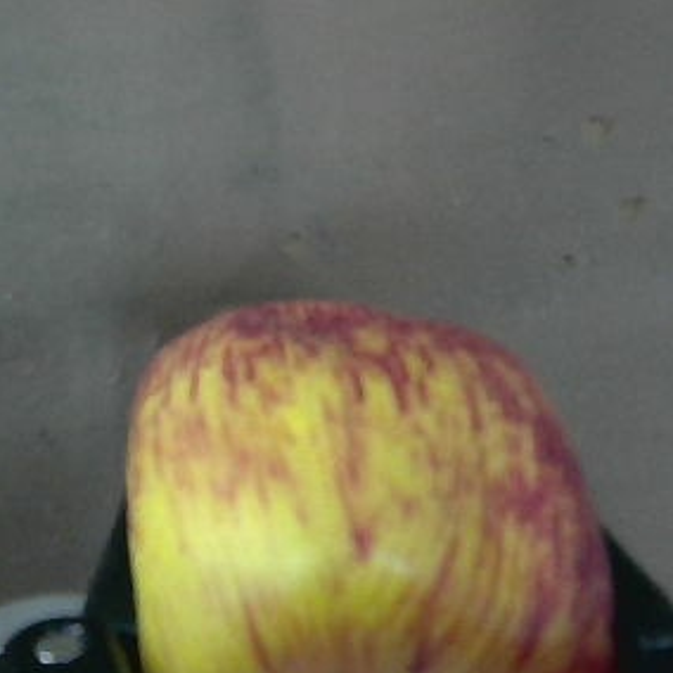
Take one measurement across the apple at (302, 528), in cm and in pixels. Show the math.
Real size ≈ 5.1 cm
Edges: (129, 528), (600, 528)
Size in the image = 600 − 129 = 471 px
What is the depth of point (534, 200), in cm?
17.1
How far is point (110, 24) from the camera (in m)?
0.163
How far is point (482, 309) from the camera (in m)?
0.174
